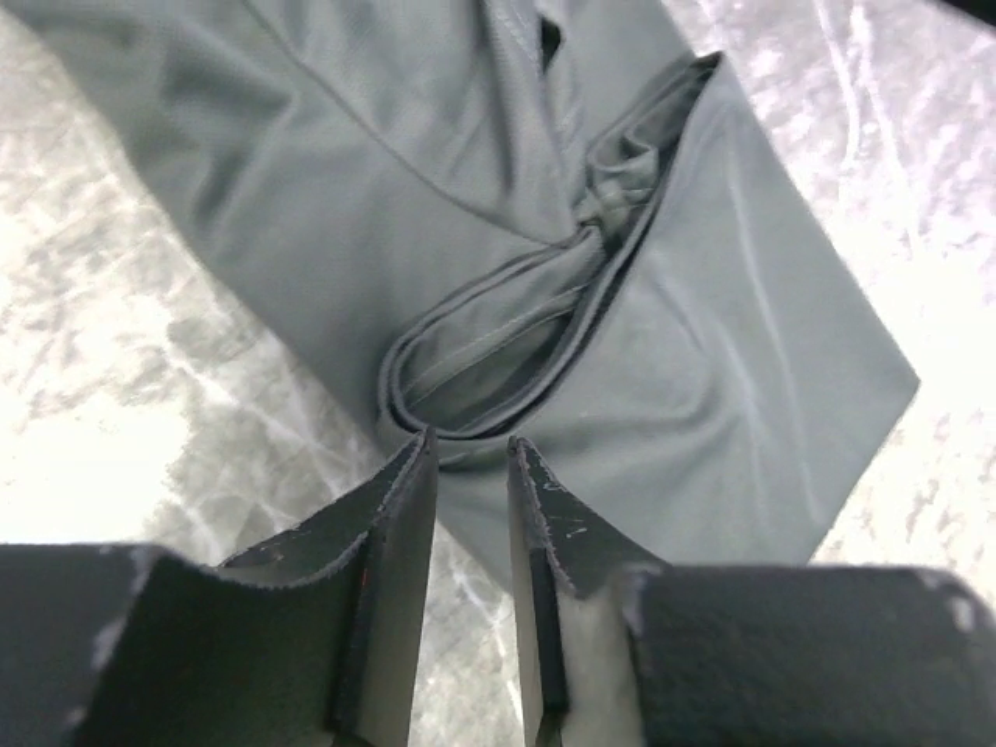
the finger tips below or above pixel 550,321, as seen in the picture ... below
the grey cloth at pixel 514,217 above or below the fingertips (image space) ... above
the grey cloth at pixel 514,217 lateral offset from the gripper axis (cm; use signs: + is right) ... +1
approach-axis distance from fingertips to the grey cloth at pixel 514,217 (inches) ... 3
